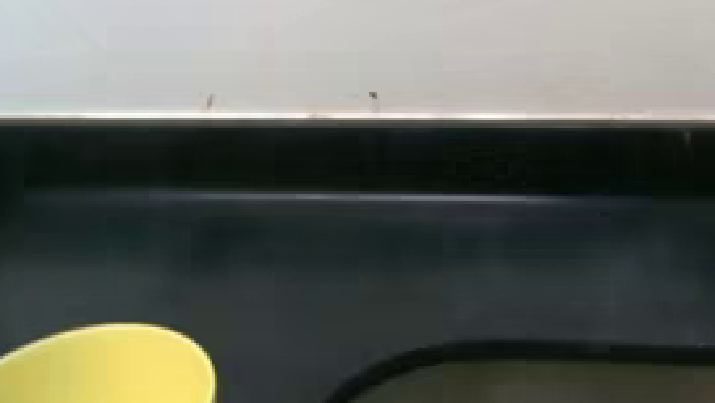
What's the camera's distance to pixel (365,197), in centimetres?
45.5
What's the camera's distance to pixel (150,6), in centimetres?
47.1
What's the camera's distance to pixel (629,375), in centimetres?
31.2
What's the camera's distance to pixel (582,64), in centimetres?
43.8
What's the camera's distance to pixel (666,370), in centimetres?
31.0
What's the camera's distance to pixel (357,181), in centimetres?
46.7
